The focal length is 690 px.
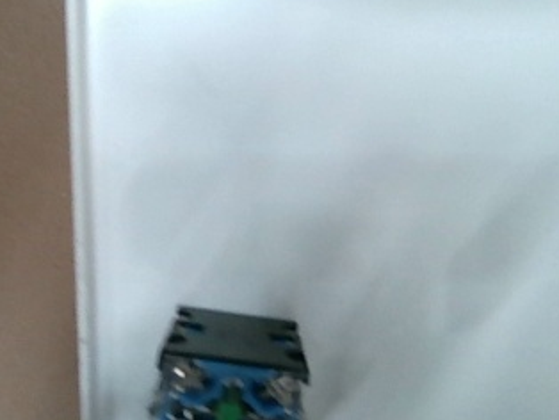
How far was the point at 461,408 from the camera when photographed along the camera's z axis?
245mm

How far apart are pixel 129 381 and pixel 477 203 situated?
13.0cm

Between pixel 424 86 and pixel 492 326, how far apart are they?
0.279ft

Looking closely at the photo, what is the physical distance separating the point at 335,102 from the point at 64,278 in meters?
0.124

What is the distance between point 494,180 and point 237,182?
82 millimetres

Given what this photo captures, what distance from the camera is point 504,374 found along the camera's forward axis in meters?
0.243

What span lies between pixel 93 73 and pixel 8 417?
0.497ft

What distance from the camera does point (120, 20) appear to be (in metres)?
0.210

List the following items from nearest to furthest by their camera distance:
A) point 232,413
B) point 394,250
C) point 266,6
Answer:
point 232,413
point 266,6
point 394,250

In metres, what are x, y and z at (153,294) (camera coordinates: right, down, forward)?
(-0.042, 0.028, 0.227)

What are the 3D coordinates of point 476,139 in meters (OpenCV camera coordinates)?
(0.062, -0.022, 0.221)

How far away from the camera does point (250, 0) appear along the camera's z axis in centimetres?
20.9

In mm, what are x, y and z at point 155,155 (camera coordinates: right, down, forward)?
(-40, -17, 219)

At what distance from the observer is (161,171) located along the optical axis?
220 mm

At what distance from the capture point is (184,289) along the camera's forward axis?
227mm

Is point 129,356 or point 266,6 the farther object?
point 129,356

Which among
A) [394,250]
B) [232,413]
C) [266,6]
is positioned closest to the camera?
[232,413]

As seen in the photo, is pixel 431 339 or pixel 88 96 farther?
pixel 431 339

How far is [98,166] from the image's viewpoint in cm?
21.9

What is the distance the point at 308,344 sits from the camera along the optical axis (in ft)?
0.770

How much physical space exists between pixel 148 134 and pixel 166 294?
53mm

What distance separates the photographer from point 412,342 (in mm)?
238
